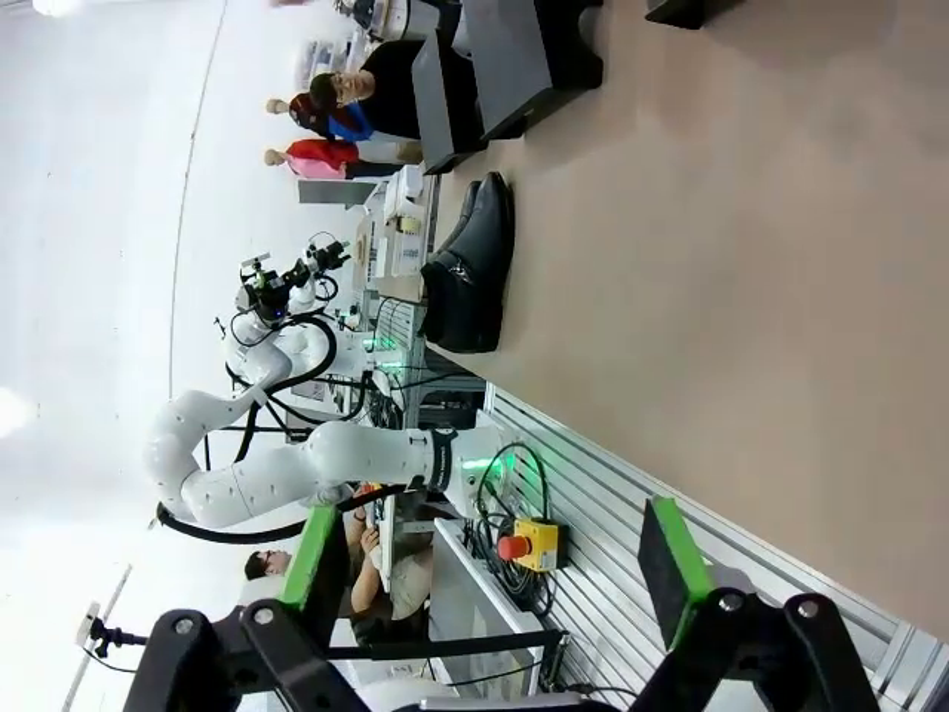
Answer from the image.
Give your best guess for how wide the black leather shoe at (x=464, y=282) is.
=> 109mm
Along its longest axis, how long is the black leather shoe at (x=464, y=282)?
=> 244mm
